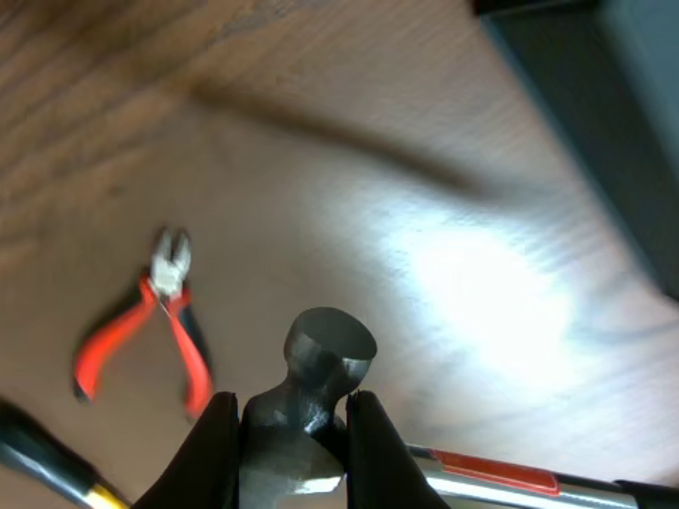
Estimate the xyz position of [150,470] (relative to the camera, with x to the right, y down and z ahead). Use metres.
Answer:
(-0.116, 0.132, 0.271)

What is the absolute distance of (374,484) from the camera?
0.203 ft

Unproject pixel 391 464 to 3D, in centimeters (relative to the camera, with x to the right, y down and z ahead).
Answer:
(0.7, 2.9, 6.5)

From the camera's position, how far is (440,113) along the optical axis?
0.688 ft

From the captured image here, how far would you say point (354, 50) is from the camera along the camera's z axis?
0.637 feet

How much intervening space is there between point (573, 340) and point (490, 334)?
5.0cm

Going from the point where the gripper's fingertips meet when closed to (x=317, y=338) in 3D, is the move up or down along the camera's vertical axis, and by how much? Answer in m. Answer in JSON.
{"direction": "up", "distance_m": 0.018}

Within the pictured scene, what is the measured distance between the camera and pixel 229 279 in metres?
0.228

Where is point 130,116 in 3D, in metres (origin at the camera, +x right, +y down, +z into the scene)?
(-0.091, -0.060, 0.192)

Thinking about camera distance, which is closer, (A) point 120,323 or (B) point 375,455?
(B) point 375,455

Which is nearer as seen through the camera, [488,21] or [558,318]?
[488,21]

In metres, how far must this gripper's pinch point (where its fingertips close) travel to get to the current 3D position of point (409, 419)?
0.202

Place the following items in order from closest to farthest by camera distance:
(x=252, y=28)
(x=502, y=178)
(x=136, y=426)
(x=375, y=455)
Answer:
(x=375, y=455), (x=252, y=28), (x=502, y=178), (x=136, y=426)

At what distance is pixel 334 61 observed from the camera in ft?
0.639

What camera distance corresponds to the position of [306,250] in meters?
0.227

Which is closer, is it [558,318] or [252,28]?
[252,28]

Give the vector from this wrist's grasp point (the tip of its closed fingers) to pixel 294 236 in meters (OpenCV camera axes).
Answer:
(-0.013, -0.042, 0.129)

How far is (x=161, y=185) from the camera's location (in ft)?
0.673

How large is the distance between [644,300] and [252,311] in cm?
21.4

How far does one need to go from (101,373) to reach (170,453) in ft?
0.222

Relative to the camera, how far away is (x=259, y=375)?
253mm

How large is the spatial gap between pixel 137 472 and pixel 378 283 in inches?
7.45

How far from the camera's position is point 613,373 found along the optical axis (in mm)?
285

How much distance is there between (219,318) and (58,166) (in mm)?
105

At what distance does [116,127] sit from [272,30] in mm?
79

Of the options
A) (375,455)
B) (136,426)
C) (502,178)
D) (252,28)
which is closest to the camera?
(375,455)

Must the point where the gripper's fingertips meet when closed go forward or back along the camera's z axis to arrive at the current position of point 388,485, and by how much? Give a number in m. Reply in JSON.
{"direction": "back", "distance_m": 0.035}
